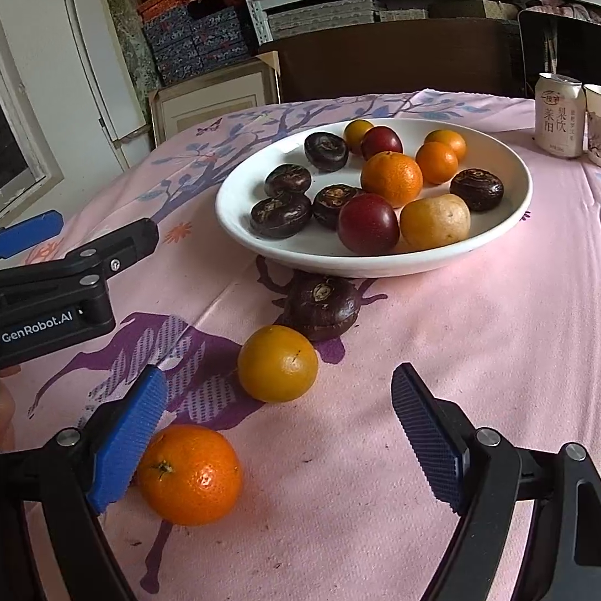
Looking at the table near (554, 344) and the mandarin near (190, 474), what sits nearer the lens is the mandarin.
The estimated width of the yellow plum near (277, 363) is 3.6 cm.
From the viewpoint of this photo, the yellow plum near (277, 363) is 14.6 cm away.
